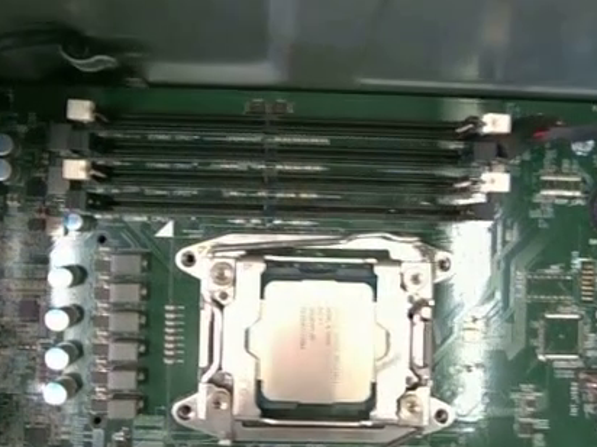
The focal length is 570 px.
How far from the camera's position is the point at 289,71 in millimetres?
199

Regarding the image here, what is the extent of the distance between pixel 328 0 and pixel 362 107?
0.239ft

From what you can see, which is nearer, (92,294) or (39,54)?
(39,54)

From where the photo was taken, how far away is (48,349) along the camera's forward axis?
0.204 metres

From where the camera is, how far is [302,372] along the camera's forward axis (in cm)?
20.1

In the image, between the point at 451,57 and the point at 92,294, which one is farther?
the point at 92,294

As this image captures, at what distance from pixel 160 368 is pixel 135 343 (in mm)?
14

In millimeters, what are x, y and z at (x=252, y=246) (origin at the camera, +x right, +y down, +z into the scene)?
(-16, 8, 205)

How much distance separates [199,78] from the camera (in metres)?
0.210

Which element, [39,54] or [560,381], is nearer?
[39,54]

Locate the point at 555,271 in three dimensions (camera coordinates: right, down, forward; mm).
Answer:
(96, 18, 216)

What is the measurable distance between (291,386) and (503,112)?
12.8 centimetres

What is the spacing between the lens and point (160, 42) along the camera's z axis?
18.0 cm

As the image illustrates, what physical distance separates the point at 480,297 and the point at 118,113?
15.0 cm

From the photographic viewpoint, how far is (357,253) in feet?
0.683

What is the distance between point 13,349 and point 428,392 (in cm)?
15.1

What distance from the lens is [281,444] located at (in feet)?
0.677

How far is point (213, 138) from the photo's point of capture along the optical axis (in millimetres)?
210

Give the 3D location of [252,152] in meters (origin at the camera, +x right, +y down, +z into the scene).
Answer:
(-0.017, -0.026, 0.209)

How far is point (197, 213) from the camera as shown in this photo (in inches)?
8.21

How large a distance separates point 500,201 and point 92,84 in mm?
157
